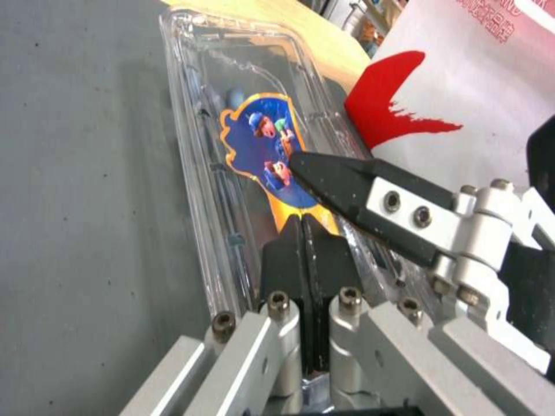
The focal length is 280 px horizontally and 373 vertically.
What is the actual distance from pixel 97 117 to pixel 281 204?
4.03 inches

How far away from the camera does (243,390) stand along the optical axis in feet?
0.22

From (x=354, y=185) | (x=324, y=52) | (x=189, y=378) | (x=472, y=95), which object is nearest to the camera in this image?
(x=189, y=378)

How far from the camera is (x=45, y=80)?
0.14 meters

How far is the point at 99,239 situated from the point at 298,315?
0.09 m

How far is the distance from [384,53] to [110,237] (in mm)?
327

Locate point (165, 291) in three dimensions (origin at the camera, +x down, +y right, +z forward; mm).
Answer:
(26, -48, 121)

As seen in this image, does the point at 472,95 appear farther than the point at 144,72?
Yes

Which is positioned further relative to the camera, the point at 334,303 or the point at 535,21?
the point at 535,21

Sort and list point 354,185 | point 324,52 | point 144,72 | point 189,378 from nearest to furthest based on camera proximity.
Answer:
point 189,378, point 354,185, point 144,72, point 324,52

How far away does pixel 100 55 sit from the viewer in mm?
169

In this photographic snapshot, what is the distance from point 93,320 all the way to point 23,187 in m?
0.05

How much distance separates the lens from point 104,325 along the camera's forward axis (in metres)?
0.10

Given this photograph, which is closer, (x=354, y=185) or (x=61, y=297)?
(x=61, y=297)

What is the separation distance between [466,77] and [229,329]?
0.28 metres

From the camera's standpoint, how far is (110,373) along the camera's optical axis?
9.7 centimetres

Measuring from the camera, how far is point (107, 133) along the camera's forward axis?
144mm

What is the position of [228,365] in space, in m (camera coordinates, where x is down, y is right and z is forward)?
(0.028, -0.012, 0.069)

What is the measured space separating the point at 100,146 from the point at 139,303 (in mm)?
66

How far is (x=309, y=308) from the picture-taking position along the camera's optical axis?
9.4cm

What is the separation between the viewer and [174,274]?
127 mm

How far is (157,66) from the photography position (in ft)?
0.63

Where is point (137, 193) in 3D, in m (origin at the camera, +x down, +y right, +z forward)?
(-0.007, -0.068, 0.136)
